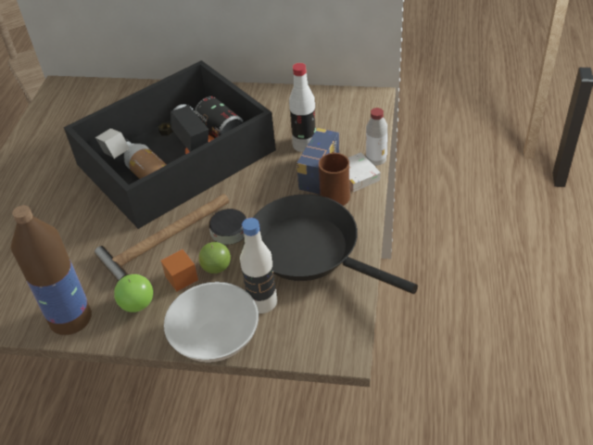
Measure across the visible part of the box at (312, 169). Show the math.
Physical span ≈ 15.4 cm
Edge pixels: (303, 190), (329, 131)
Apparent span = √((329 - 303)² + (190 - 131)²) = 64 px
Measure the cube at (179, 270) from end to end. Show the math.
Physical span ≈ 7.2 cm
Edge pixels: (172, 255), (187, 286)
Apparent span = √((187 - 172)² + (286 - 255)²) = 34 px
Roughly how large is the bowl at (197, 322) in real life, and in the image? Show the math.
Physical span ≈ 18.0 cm
Edge pixels: (164, 322), (257, 322)
Apparent span = 257 - 164 = 93 px
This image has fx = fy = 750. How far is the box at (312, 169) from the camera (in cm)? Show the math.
Depth = focal length × physical span / apparent span = 750 × 15.4 / 64 = 180.5 cm
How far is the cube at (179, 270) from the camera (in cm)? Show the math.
Depth = focal length × physical span / apparent span = 750 × 7.2 / 34 = 158.8 cm
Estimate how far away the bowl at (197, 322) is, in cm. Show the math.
Depth = focal length × physical span / apparent span = 750 × 18.0 / 93 = 145.2 cm
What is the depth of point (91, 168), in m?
1.77
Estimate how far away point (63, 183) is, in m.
1.83
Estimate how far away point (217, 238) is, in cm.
164.6
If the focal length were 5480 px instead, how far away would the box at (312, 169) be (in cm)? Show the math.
Depth = focal length × physical span / apparent span = 5480 × 15.4 / 64 = 1318.6 cm
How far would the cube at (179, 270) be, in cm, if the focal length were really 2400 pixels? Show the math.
Depth = focal length × physical span / apparent span = 2400 × 7.2 / 34 = 508.2 cm
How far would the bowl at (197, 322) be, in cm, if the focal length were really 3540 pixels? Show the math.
Depth = focal length × physical span / apparent span = 3540 × 18.0 / 93 = 685.2 cm
